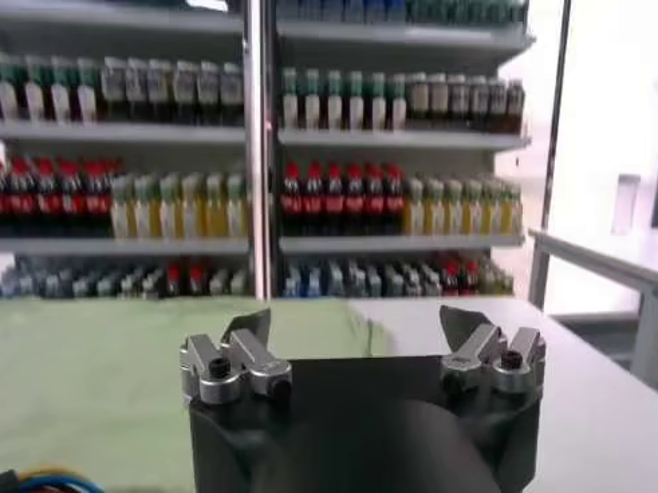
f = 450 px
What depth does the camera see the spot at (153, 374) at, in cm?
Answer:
49.6
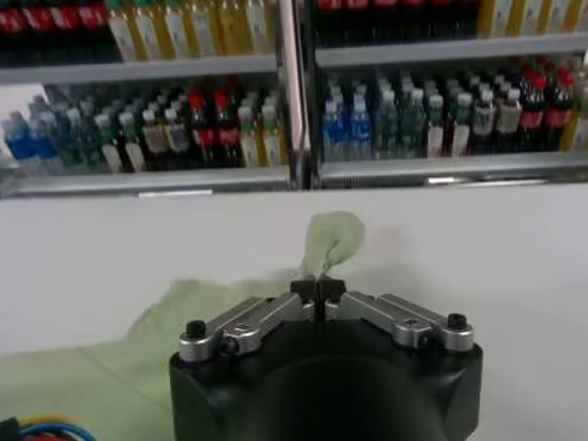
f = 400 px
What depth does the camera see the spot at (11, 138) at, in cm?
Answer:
127.2
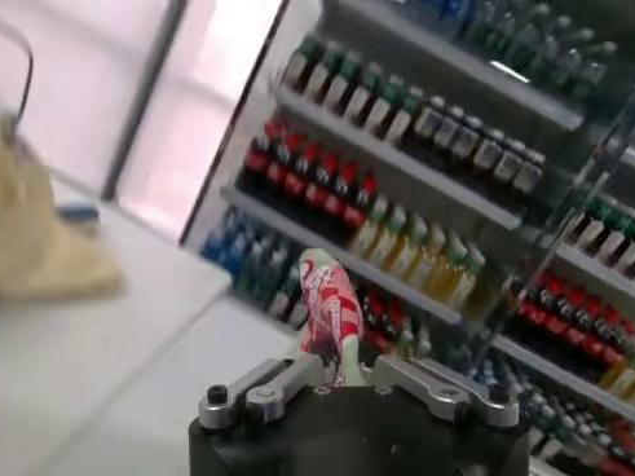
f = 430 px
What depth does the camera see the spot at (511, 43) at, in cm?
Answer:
126.6
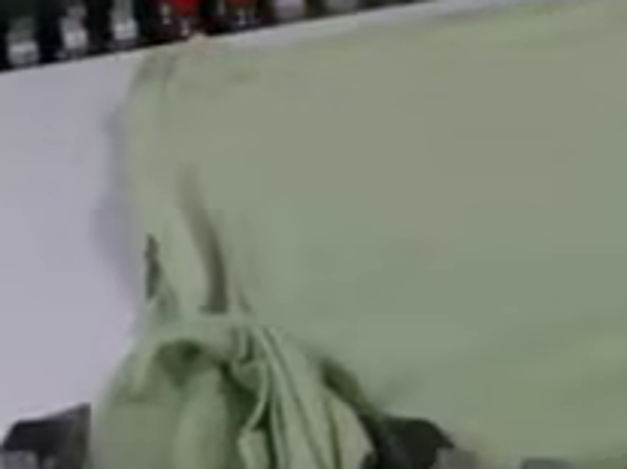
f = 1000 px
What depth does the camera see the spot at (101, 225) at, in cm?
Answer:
34.3
